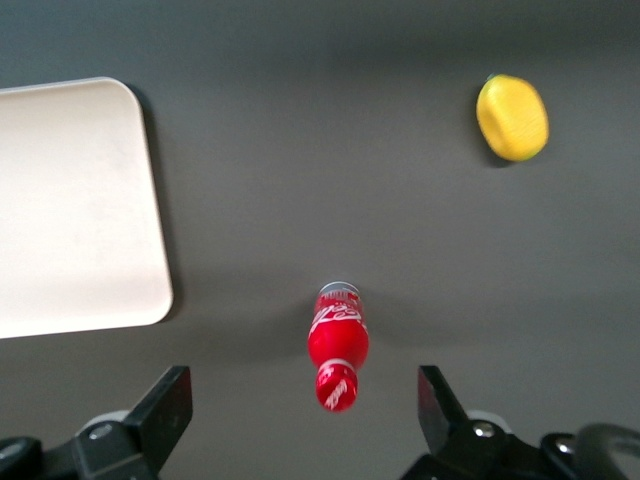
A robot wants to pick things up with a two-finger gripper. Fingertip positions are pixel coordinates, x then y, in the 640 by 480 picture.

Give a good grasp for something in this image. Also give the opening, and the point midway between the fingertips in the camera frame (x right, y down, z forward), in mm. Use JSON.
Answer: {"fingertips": [[287, 347], [387, 380]], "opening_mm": 71, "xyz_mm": [9, 84, 260]}

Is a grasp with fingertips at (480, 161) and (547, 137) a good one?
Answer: Yes

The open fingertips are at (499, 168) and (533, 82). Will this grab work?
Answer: Yes

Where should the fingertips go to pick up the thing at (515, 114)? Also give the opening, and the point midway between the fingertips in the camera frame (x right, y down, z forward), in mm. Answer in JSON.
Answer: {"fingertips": [[469, 147], [547, 108]], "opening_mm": 84, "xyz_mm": [181, -111, 377]}

